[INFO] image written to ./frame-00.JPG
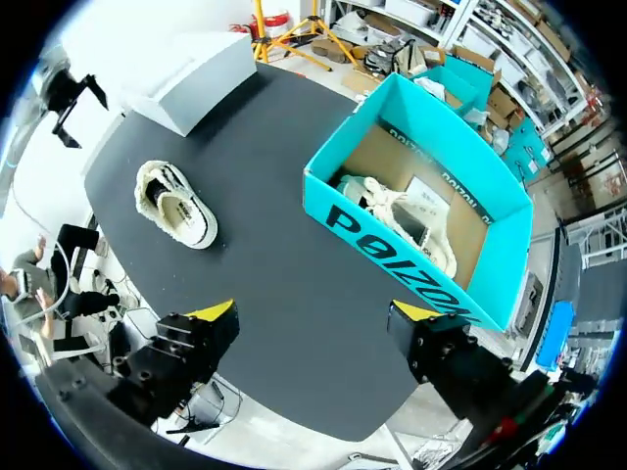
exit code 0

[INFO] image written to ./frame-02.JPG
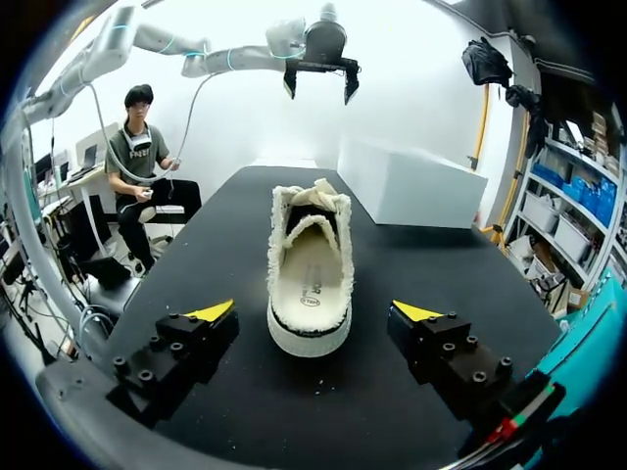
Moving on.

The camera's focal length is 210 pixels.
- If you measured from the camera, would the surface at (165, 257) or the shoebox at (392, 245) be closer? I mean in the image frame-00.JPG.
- It's the shoebox at (392, 245).
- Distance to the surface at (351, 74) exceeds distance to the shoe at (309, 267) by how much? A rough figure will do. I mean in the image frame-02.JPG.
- Just about 10 centimeters.
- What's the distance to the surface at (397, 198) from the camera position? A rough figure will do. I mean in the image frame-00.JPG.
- The depth is 30 centimeters.
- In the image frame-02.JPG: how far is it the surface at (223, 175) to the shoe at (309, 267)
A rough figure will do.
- approx 161 centimeters
